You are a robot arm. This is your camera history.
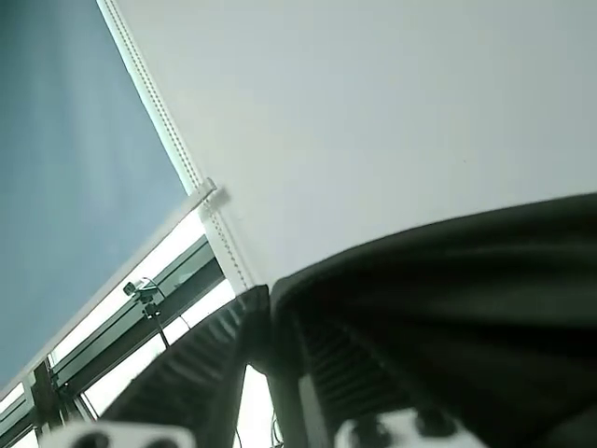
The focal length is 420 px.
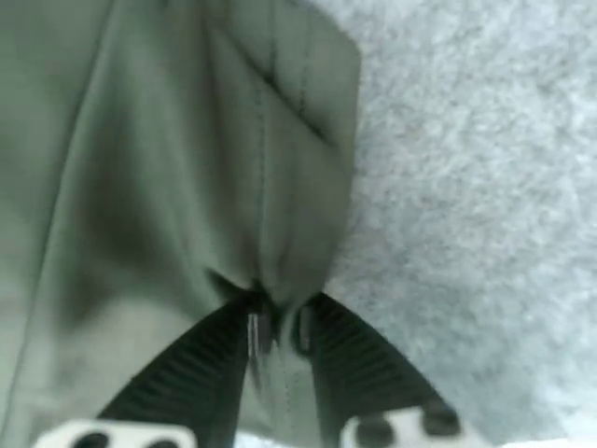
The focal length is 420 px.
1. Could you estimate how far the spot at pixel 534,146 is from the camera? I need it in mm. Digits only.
97
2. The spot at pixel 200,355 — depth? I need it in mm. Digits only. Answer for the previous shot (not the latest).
99
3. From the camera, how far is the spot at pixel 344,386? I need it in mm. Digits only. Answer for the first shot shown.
89
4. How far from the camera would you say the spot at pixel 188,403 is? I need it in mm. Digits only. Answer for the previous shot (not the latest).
86
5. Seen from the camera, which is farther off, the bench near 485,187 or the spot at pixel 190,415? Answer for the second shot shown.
bench near 485,187
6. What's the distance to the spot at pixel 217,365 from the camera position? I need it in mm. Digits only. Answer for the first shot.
97
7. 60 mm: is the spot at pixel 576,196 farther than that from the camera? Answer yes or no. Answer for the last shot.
yes
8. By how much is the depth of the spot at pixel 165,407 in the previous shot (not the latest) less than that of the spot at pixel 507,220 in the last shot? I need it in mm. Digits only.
25
